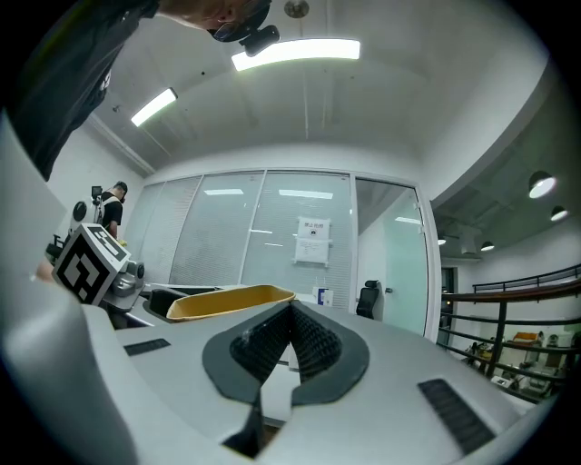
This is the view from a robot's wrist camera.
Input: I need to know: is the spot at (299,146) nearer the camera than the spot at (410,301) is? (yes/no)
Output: no
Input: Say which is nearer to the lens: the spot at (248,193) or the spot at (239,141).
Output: the spot at (248,193)
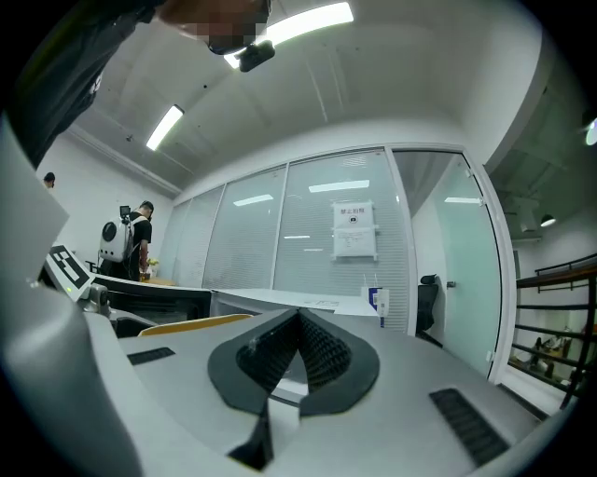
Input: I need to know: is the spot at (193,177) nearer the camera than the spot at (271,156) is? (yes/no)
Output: no
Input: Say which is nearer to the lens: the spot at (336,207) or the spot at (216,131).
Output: the spot at (336,207)
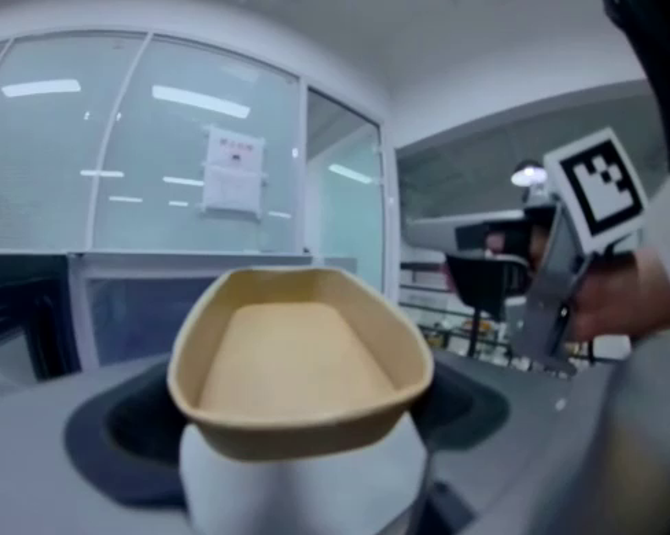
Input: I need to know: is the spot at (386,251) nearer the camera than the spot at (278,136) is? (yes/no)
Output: no
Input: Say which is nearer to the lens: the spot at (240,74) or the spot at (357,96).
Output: the spot at (240,74)
